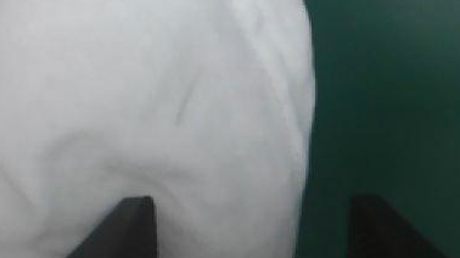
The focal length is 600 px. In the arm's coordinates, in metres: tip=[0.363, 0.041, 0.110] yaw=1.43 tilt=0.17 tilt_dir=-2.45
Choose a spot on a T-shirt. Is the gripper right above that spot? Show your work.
T-shirt: at (191, 97)
Spot straight below the gripper: (250, 216)
Offset right in the picture ≈ -0.014 m
Offset up in the picture ≈ 0.025 m
Picture right, in the arm's axes = (cos(yaw), sin(yaw)) = (cos(1.43), sin(1.43)) = (0.140, 0.990)
Picture up, in the arm's axes = (-sin(yaw), cos(yaw)) = (-0.990, 0.140)
Move = offset right · picture right + offset up · picture up = -0.014 · (0.140, 0.990) + 0.025 · (-0.990, 0.140) = (-0.027, -0.010) m
New position = tip + move = (0.363, 0.041) + (-0.027, -0.010) = (0.336, 0.031) m
Length of the move = √((-0.027)² + (-0.010)²) = 0.029 m
Lined up (within 0.02 m)? 0.029 ≥ 0.02, so no
